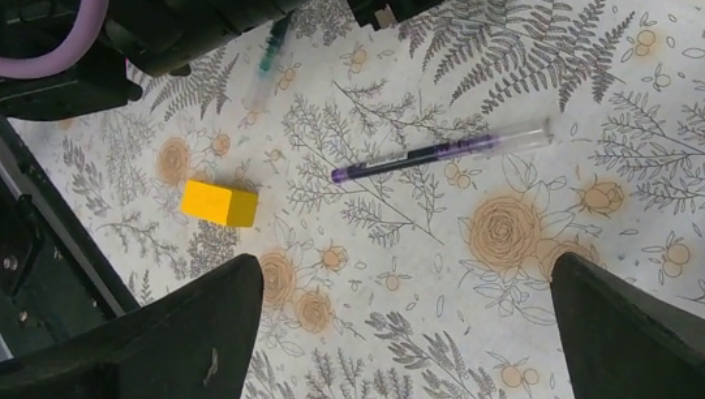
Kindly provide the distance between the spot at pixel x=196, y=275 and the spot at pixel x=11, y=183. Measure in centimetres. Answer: 30.4 cm
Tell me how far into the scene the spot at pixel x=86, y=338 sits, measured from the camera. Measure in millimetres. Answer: 94 mm
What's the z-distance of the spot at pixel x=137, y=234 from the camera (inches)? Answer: 19.5 in
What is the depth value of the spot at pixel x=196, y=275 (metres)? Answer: 0.449 m
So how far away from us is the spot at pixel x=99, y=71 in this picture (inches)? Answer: 10.9 in
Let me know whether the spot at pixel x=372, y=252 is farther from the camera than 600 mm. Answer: no
